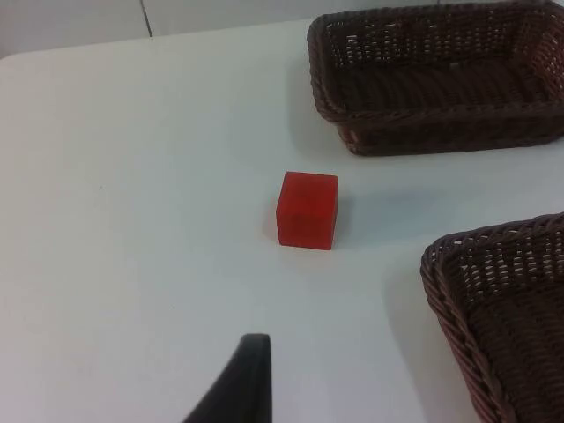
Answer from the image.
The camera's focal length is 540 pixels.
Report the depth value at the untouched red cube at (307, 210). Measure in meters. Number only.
0.457
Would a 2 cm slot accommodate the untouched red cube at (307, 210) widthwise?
No.
